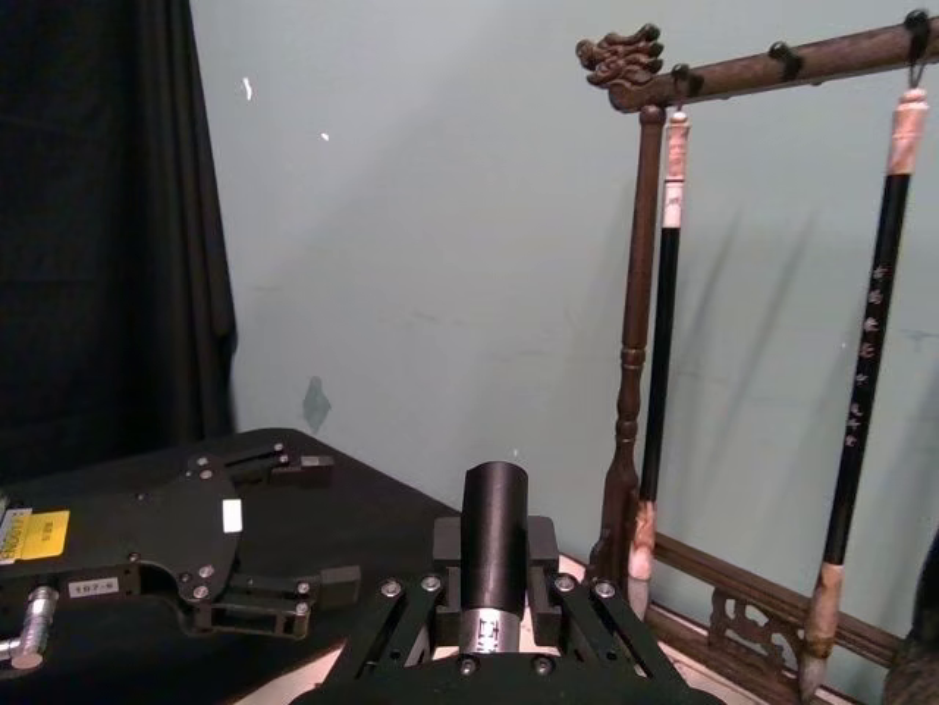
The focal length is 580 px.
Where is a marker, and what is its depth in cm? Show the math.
Position in the image: (495, 545)
Endpoints: (460, 557), (525, 558)
Span in the image = sqrt((525 - 460)**2 + (558 - 557)**2) = 65 px
True span ~ 1.7 cm
Distance from the camera = focal length * true span / span in the image = 580 * 1.7 / 65 = 15.2 cm
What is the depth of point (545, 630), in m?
0.144
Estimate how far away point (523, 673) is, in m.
0.107
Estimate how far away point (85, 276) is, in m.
0.750
